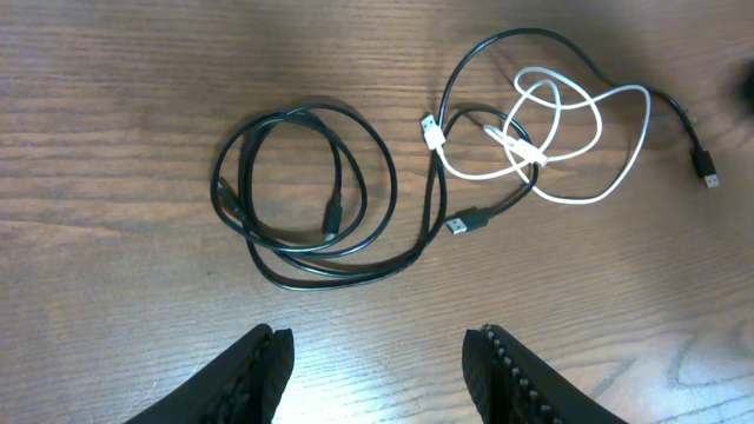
the small plug located at (333,211) left/right from fingers:
Left by 33 mm.
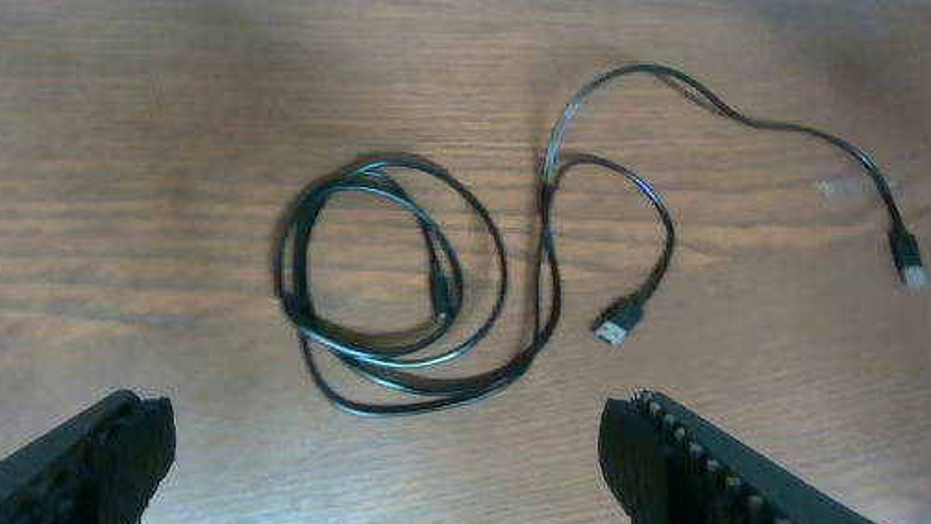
the small plug located at (622,313) left/right from fingers:
Right by 141 mm.
